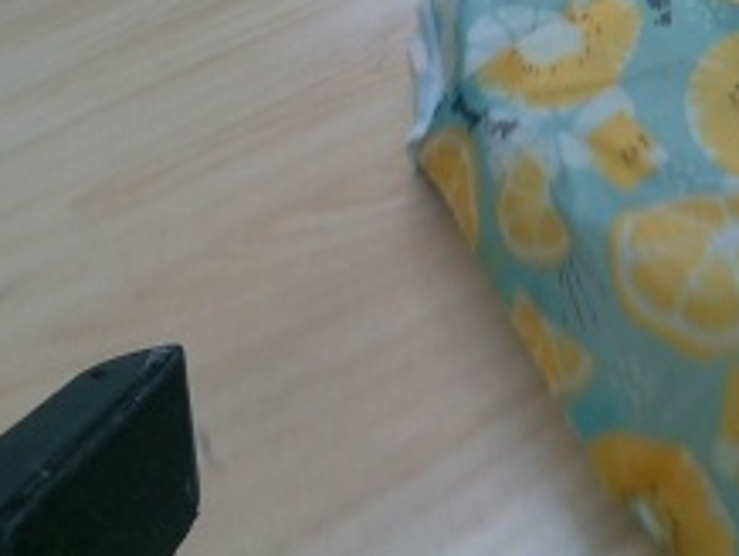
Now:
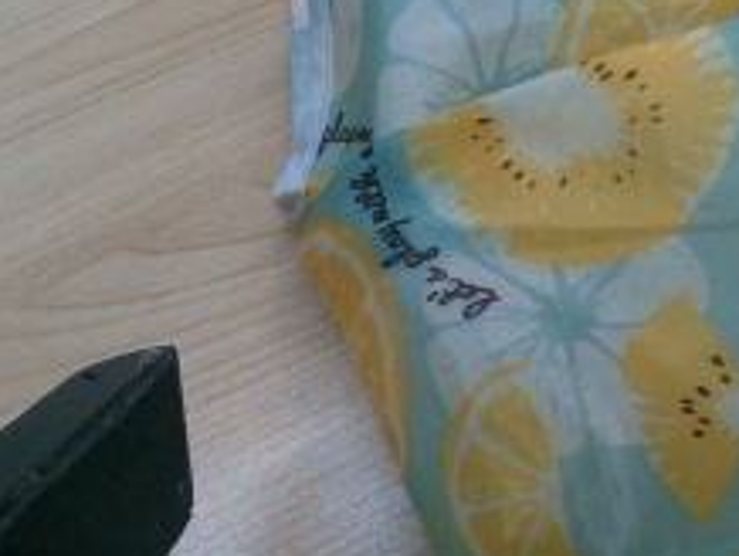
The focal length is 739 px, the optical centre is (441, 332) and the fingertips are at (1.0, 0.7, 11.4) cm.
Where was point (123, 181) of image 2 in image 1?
[303, 174]
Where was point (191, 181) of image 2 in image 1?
[344, 172]
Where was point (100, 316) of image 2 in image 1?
[290, 244]
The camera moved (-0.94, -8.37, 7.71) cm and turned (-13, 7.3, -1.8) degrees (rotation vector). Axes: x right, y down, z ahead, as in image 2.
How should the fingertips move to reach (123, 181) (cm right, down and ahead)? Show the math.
In image 1: (303, 174)
Lens distortion: small
Without the rotation = (303, 174) rotated by (13, -7.3, 1.8) degrees = (195, -30)
Shift in y = -30 − 181 = -211 px
Pixels from centre = -30 − 332 = -362 px
Depth = (focal length × move down − pixels from centre × move ahead) / shift = (739 × (-8.37) − (-362) × 7.71) / (-211) = (-6185.43 − (-2791.02)) / (-211) = -3394.41 / (-211) = 16.1 cm
Right of the camera = (x − centre x) × depth / focal length = (123 − 441) × 16.1 / 739 = -6.9 cm
Down from the camera = (y − centre y) × depth / focal length = (181 − 332) × 16.1 / 739 = -3.3 cm
From the fingertips = (right, down, depth) − fingertips = (-6.9, -3.3, 16.1) − (1.0, 0.7, 11.4) = (-7.9, -4.0, 4.7) cm
Between the fingers? no
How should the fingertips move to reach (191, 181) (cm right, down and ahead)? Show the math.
In image 1: (344, 172)
Lens distortion: small
Without the rotation = (344, 172) rotated by (13, -7.3, 1.8) degrees = (242, -28)
Shift in y = -28 − 181 = -209 px
Pixels from centre = -28 − 332 = -360 px
Depth = (focal length × move down − pixels from centre × move ahead) / shift = (739 × (-8.37) − (-360) × 7.71) / (-209) = (-6185.43 − (-2775.6)) / (-209) = -3409.83 / (-209) = 16.3 cm
Right of the camera = (x − centre x) × depth / focal length = (191 − 441) × 16.3 / 739 = -5.5 cm
Down from the camera = (y − centre y) × depth / focal length = (181 − 332) × 16.3 / 739 = -3.3 cm
From the fingertips = (right, down, depth) − fingertips = (-5.5, -3.3, 16.3) − (1.0, 0.7, 11.4) = (-6.5, -4.0, 4.9) cm
Between the fingers? no
